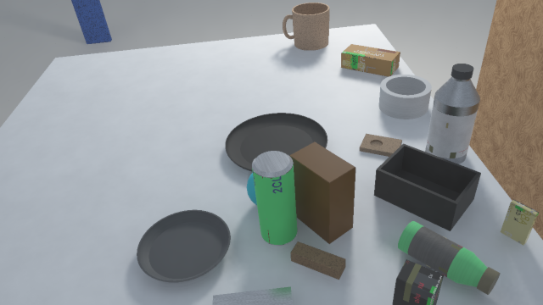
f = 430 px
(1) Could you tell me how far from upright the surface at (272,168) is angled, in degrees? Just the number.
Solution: 89
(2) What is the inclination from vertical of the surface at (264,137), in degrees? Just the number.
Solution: 90
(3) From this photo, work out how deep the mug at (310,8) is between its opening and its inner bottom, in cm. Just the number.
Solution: 9.3
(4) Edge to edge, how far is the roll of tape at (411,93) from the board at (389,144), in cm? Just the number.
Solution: 8.0
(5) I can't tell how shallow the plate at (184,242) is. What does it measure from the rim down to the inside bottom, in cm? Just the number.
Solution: 1.2
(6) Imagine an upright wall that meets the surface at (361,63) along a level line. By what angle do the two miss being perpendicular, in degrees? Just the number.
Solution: 90
